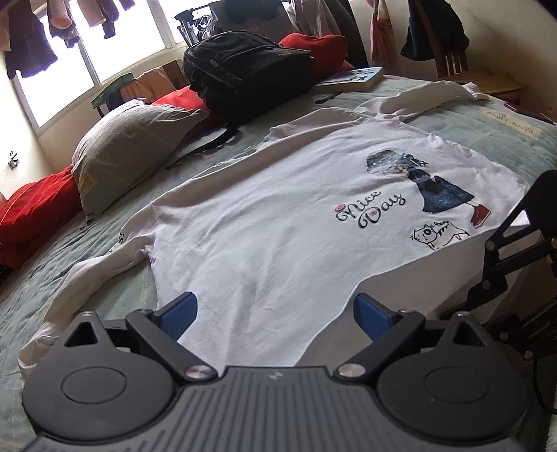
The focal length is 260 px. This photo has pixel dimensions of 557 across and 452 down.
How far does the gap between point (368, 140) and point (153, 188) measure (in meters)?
0.472

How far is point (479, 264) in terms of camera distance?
14.0 centimetres

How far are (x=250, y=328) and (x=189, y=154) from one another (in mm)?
537

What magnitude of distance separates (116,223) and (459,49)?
168.5 cm

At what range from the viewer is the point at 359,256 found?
22.5 cm

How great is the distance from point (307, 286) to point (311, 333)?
1.77 inches

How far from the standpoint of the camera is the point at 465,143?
1.017 feet

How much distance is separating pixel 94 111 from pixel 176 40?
3.374 ft

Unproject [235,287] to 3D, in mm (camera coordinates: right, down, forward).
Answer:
(-38, 50, 240)

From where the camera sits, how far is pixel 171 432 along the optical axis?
3.8 cm

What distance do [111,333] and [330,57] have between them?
3.657 ft

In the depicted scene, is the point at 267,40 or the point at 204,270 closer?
the point at 204,270

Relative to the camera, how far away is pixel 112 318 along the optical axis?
0.261 m

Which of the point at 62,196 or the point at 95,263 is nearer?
the point at 95,263

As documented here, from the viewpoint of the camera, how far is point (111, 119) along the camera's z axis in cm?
70.4

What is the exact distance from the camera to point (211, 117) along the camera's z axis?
0.721 m

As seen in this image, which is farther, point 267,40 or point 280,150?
point 267,40

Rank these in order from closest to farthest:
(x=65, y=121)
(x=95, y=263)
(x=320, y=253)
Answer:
(x=320, y=253) < (x=95, y=263) < (x=65, y=121)

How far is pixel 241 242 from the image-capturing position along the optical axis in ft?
0.947

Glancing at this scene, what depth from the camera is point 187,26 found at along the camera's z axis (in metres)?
1.351

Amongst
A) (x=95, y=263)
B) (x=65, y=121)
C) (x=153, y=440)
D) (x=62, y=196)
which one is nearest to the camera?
(x=153, y=440)

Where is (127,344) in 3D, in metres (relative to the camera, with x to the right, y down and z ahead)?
(-0.055, 0.041, 0.078)

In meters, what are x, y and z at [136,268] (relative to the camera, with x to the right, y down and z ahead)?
(-0.193, 0.048, 0.323)
